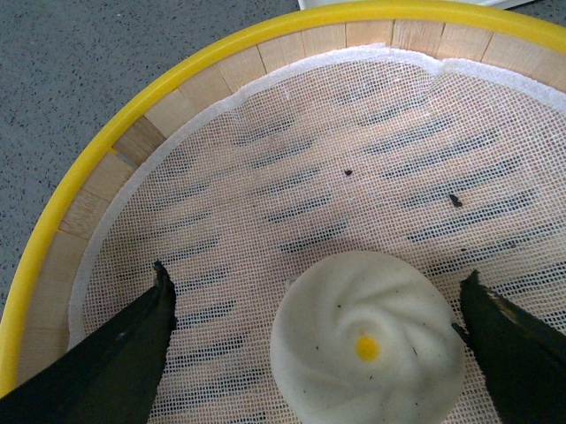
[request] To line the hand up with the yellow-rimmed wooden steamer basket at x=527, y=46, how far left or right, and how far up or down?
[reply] Approximately 6.9 centimeters to the right and 6.1 centimeters up.
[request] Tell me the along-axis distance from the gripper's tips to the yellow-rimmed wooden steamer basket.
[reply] Estimated 4.6 centimeters.
